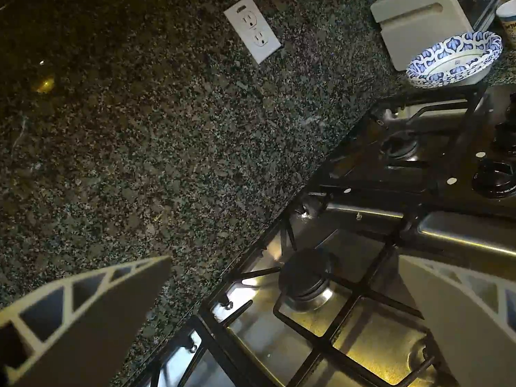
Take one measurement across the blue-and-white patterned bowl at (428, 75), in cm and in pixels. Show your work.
Actual span ≈ 18.2 cm
Opposite edges: (407, 77), (501, 41)
Span in pixels = sqrt((501 - 407)^2 + (77 - 41)^2) = 101 px
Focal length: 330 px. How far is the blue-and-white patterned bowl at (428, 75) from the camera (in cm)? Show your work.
Depth = focal length * actual span / span in pixels = 330 * 18.2 / 101 = 59.5 cm
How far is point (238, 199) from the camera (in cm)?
62.1
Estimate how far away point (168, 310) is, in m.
0.552
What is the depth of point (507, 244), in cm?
34.2
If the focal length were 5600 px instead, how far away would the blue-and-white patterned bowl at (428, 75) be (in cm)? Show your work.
Depth = focal length * actual span / span in pixels = 5600 * 18.2 / 101 = 1009.1 cm
